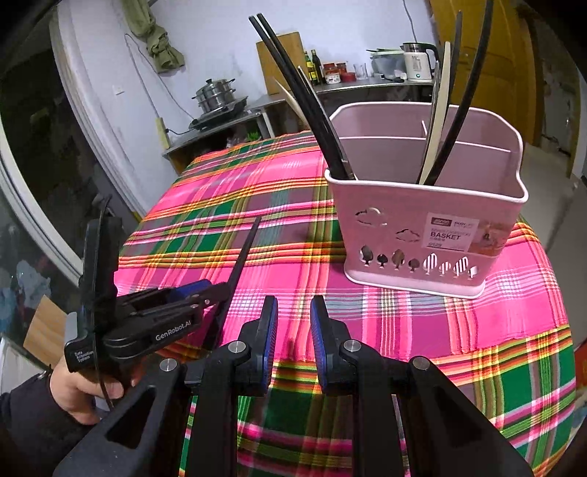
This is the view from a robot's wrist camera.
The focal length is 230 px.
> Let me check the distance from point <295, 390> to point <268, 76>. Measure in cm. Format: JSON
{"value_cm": 169.3}
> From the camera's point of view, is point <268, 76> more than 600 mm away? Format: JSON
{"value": true}
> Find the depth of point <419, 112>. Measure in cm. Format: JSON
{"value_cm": 14.8}
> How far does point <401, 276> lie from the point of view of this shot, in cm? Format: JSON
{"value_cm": 18.4}
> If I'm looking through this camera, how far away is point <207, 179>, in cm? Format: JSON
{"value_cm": 51.4}
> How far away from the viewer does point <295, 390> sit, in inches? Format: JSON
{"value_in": 6.1}
